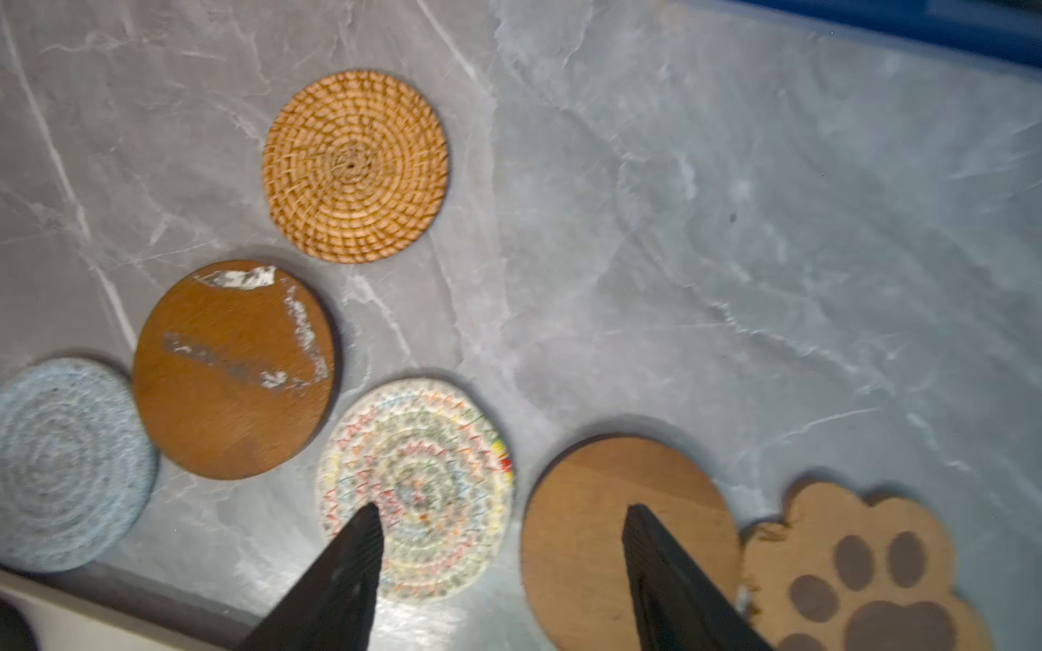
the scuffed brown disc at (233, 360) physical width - 108 mm.
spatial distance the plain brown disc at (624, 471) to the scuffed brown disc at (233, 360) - 212 mm.
